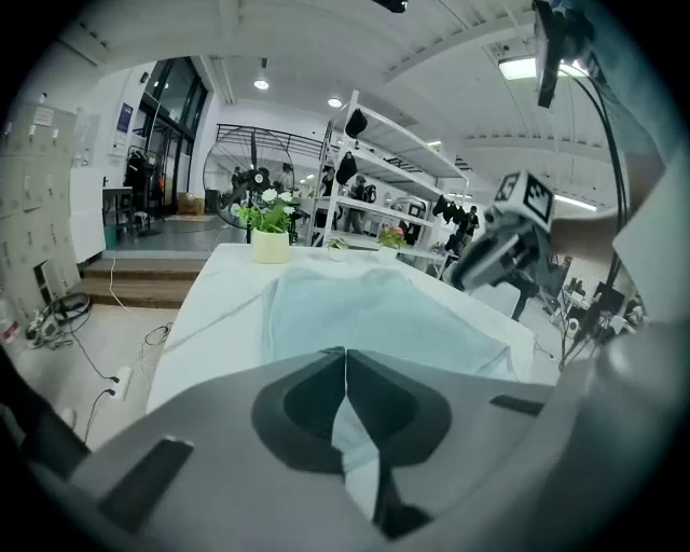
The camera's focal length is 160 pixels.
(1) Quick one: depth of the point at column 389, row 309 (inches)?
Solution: 12 in
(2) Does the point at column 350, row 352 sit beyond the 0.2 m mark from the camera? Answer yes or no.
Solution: no
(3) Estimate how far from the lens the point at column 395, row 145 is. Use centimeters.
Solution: 161 cm
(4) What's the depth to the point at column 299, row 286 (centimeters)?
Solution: 31 cm
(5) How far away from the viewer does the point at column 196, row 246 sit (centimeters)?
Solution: 158 cm
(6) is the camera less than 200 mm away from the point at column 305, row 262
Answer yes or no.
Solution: no
